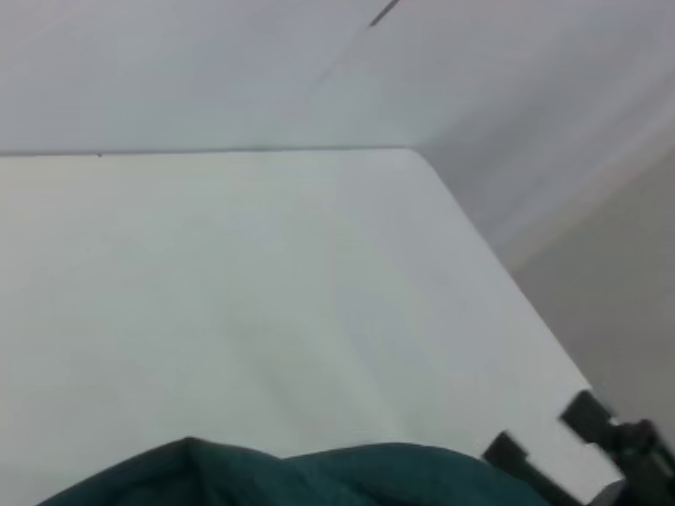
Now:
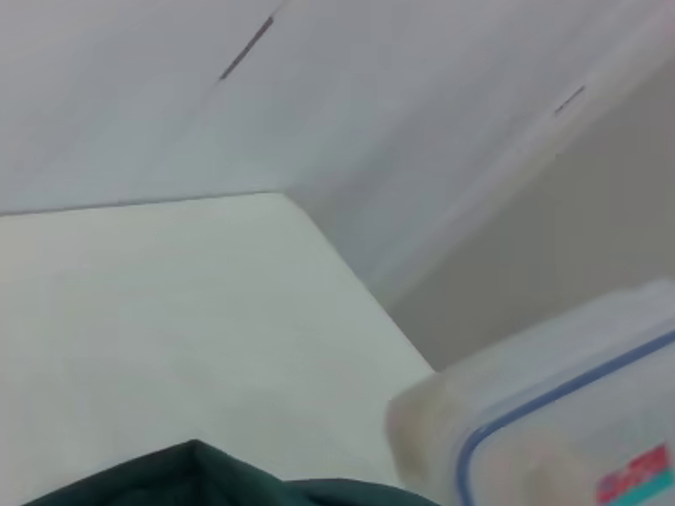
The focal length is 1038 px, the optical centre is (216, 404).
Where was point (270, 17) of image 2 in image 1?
out of view
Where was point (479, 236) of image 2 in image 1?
[604, 211]
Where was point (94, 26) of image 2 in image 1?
out of view
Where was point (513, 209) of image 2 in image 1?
[643, 184]
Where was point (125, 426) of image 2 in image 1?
[250, 368]
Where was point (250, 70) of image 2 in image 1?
[398, 20]
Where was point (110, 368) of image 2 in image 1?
[237, 311]
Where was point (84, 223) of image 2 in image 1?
[219, 168]
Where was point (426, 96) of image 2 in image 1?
[569, 58]
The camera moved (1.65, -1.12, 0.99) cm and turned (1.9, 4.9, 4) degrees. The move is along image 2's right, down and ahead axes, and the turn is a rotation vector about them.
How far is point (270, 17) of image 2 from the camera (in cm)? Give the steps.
In image 1: out of view, so can't triangulate
Depth ≈ 53.6 cm
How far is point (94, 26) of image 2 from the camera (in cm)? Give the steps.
In image 1: out of view, so can't triangulate
Depth ≈ 44.5 cm
